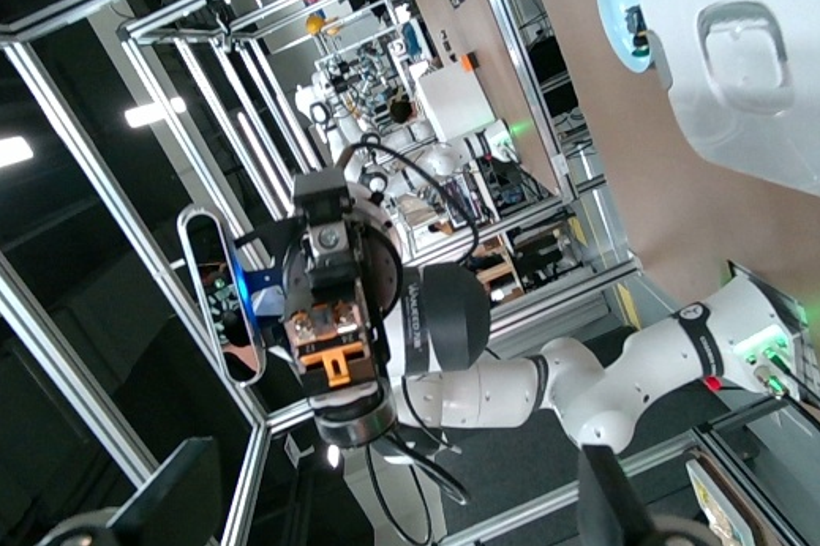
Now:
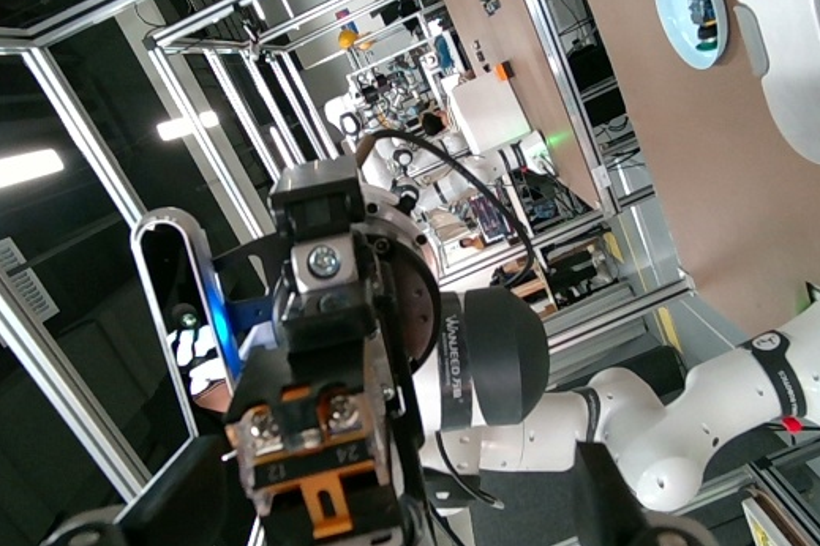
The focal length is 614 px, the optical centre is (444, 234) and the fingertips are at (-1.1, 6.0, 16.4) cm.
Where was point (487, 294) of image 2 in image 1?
[442, 268]
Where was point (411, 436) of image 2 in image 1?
[382, 353]
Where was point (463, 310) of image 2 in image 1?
[422, 279]
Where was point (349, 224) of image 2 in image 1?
[341, 214]
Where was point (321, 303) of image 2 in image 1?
[326, 263]
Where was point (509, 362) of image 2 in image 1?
[458, 319]
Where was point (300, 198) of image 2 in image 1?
[312, 199]
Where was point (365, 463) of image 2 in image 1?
[357, 343]
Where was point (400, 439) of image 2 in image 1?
[375, 352]
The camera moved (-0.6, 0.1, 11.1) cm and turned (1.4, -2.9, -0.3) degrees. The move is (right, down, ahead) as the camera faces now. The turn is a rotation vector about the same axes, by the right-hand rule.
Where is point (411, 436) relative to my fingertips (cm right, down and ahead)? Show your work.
Match in image 1: (382, 353)
Lens distortion: small
Corrected for the turn = (382, 353) rotated by (-1.4, 2.9, 0.3) degrees = (412, 368)
Parallax in y = 368 - 436 = -68 px
Pixels from centre = 368 - 234 = 134 px
Depth = (focal length * move down - pixels from centre * move ahead) / parallax = (614 * 0.1 - 134 * 11.1) / (-68) = (61.4 - 1487.4) / (-68) = -1426 / (-68) = 21.0 cm
Right of the camera = (x - centre x) * depth / focal length = (411 - 444) * 21.0 / 614 = -1.1 cm
Down from the camera = (y - centre y) * depth / focal length = (436 - 234) * 21.0 / 614 = 6.9 cm
Offset = (right, down, depth) - fingertips = (-1.1, 6.9, 21.0) - (-1.1, 6.0, 16.4) = (0.0, 0.9, 4.6) cm
If I closed now, would that point be between the fingertips? no
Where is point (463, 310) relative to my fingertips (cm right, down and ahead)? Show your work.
Match in image 1: (422, 279)
Lens distortion: small, but the point shifts too little to triangulate reliably
Depth by eye: about 41.2 cm
Right of the camera = (x - centre x) * depth / focal length = (463 - 444) * 41.2 / 614 = 1.3 cm
Down from the camera = (y - centre y) * depth / focal length = (310 - 234) * 41.2 / 614 = 5.1 cm
Offset = (right, down, depth) - fingertips = (1.3, 5.1, 41.2) - (-1.1, 6.0, 16.4) = (2.4, -0.9, 24.8) cm
If I closed now, would that point be between the fingertips? no
